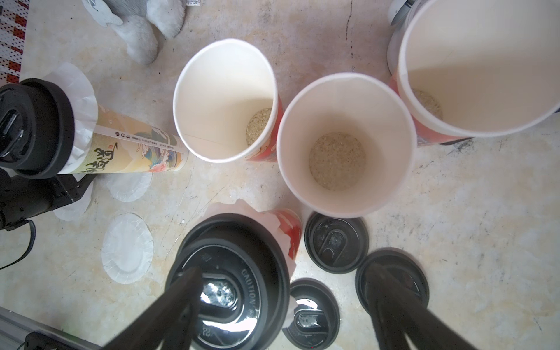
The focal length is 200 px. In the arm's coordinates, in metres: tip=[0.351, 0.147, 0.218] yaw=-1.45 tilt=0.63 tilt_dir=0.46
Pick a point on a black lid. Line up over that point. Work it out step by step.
Black lid: pixel (337, 238)
Spot straight below the gripper: (313, 228)
Error right in the picture ≈ 0.032 m
Error up in the picture ≈ -0.012 m
Picture right, in the arm's axes = (cos(yaw), sin(yaw)) = (cos(-1.45), sin(-1.45)) = (0.121, -0.993)
Picture up, in the arm's axes = (-sin(yaw), cos(yaw)) = (0.993, 0.121)
Move = error right × picture right + error up × picture up = 0.032 × (0.121, -0.993) + (-0.012) × (0.993, 0.121) = (-0.008, -0.033) m
New position = tip + move = (0.351, 0.147) + (-0.008, -0.033) = (0.343, 0.114) m
Length of the move = √((-0.008)² + (-0.033)²) = 0.034 m
Lined up to begin with (within 0.02 m)? 0.034 ≥ 0.02, so no
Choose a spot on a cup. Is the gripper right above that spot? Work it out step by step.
Cup: pixel (376, 107)
Spot straight below the gripper: (313, 228)
Error right in the picture ≈ 0.055 m
Error up in the picture ≈ 0.097 m
Picture right, in the arm's axes = (cos(yaw), sin(yaw)) = (cos(-1.45), sin(-1.45)) = (0.121, -0.993)
Picture up, in the arm's axes = (-sin(yaw), cos(yaw)) = (0.993, 0.121)
Move = error right × picture right + error up × picture up = 0.055 × (0.121, -0.993) + 0.097 × (0.993, 0.121) = (0.103, -0.043) m
New position = tip + move = (0.351, 0.147) + (0.103, -0.043) = (0.454, 0.104) m
Length of the move = √(0.103² + (-0.043)²) = 0.112 m
Lined up (within 0.02 m)? 0.112 ≥ 0.02, so no
